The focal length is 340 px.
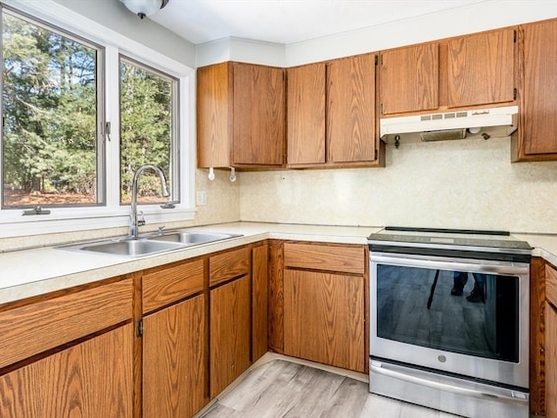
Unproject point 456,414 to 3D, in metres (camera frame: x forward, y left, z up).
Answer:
(1.85, -0.95, -1.10)

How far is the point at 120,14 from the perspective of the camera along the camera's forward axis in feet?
6.63

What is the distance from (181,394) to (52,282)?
861mm

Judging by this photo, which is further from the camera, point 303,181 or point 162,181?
point 303,181

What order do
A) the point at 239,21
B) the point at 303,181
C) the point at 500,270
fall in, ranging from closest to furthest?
the point at 500,270 < the point at 239,21 < the point at 303,181

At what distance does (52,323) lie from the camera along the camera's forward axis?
1.09 metres

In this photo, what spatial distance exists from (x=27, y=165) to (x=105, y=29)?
88 centimetres

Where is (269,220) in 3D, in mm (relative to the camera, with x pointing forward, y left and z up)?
(3036, 78, -104)

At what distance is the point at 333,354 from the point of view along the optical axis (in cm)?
218

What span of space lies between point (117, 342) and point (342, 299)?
1.31 meters

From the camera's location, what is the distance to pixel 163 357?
4.95 ft

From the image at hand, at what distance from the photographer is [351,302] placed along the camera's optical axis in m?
2.12

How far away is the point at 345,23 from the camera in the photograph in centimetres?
239

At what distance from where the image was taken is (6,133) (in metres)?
1.54

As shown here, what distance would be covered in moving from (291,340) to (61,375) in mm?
1457

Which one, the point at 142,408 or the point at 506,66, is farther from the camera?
the point at 506,66

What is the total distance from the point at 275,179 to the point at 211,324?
1.52 meters

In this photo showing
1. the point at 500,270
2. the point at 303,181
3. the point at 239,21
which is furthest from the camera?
the point at 303,181

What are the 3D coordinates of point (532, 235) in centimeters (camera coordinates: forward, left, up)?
(216, -158, -16)

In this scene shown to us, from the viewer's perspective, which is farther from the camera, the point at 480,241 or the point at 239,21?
the point at 239,21

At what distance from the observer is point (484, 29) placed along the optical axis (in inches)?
82.5

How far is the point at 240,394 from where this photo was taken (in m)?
2.00

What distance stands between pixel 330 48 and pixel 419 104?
0.80 m
